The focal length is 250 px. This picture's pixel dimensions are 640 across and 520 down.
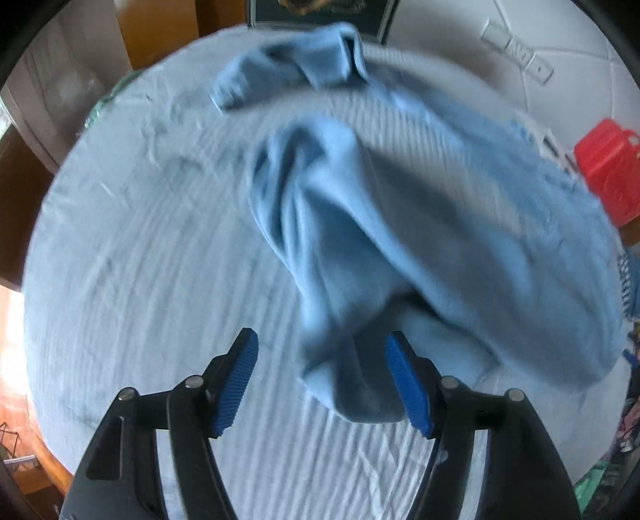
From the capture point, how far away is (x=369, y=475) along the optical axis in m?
0.135

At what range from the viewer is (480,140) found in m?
0.255

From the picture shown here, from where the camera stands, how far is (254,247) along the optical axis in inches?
6.75

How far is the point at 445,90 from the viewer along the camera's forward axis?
28.9cm

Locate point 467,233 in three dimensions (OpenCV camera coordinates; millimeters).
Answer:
(126, -33, 186)

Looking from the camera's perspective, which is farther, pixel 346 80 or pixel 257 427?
pixel 346 80

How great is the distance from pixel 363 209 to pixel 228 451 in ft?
0.590

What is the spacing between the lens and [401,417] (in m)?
0.136

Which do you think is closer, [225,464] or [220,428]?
[220,428]

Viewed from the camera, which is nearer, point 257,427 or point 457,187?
point 257,427

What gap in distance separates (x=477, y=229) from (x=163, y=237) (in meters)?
0.263

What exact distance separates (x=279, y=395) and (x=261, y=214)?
12.3 cm

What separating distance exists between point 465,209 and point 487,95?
39.7 cm

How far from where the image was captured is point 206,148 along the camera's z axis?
0.625 feet

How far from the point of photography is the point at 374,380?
143 millimetres

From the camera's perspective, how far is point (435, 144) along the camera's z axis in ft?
0.759

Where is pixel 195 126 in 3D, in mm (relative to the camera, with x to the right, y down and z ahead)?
(-128, -147, 197)

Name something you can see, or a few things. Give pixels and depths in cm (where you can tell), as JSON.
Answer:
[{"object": "dark gift bag", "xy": [320, 12]}, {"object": "pale striped cloth", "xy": [140, 280], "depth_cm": 15.3}]
